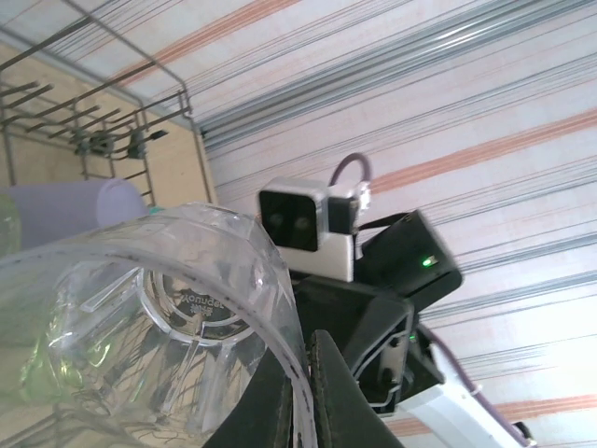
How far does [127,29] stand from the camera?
0.522 metres

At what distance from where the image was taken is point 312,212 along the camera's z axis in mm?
216

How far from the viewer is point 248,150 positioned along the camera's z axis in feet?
2.945

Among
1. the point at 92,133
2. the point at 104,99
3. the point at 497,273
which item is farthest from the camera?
the point at 497,273

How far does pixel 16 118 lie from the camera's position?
0.410 meters

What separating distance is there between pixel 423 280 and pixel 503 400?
0.654m

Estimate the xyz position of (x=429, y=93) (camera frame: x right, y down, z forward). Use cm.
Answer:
(29.3, -27.8, 78.6)

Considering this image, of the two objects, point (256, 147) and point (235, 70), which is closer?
point (235, 70)

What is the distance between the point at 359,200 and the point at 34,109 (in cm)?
43.1

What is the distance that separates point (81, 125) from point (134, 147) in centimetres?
7.5

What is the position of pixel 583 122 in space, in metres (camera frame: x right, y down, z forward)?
(0.571, -0.196, 0.711)

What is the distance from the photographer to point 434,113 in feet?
2.573

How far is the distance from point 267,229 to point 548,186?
0.727 meters

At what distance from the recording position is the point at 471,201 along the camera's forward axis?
765mm

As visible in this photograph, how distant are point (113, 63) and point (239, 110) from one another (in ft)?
1.067

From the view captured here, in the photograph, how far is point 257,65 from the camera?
2.337 ft

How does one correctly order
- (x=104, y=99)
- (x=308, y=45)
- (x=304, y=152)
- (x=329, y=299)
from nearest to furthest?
(x=329, y=299)
(x=104, y=99)
(x=308, y=45)
(x=304, y=152)

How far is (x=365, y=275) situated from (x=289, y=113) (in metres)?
0.642

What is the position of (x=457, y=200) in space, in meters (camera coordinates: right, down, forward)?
(0.347, -0.046, 0.772)

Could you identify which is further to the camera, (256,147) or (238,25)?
(256,147)

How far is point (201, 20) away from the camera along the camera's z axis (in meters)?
0.548

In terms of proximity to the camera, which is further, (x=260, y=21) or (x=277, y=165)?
(x=277, y=165)

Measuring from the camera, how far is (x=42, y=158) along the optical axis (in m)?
0.431
